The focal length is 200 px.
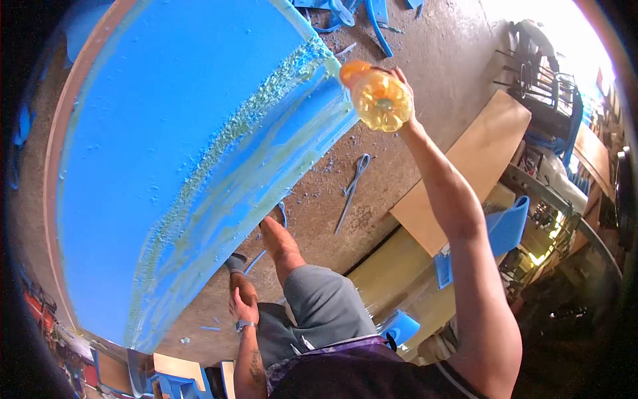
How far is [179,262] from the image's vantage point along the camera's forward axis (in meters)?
0.474

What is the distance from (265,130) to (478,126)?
65.72 inches

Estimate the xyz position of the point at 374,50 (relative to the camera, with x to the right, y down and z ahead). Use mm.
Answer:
(244, -692, 752)

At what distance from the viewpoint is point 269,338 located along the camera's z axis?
44.1 centimetres

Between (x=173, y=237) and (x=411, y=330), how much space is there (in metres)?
1.873

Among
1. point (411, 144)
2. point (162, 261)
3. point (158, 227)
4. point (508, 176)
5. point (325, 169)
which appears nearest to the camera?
point (411, 144)

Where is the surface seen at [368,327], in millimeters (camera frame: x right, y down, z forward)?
(113, 316, 420)

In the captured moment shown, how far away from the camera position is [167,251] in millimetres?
435

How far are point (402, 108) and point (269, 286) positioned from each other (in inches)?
52.64

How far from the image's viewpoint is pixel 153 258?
419 mm

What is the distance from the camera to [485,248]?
0.218 m

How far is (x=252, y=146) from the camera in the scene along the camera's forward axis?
42.2cm

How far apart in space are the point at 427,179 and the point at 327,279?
0.355 meters

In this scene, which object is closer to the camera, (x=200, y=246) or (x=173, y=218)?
(x=173, y=218)

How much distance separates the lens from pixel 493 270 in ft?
0.640

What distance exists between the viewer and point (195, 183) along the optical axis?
1.293 ft

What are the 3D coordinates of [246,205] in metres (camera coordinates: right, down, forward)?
(-0.194, 0.019, 0.493)

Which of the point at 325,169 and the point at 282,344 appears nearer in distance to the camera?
the point at 282,344

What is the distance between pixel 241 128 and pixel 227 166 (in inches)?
3.58

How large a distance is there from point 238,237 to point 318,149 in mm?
323

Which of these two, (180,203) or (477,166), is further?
(477,166)

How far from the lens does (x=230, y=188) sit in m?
0.448

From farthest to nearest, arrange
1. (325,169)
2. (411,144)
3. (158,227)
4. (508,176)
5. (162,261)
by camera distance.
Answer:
1. (508,176)
2. (325,169)
3. (162,261)
4. (158,227)
5. (411,144)
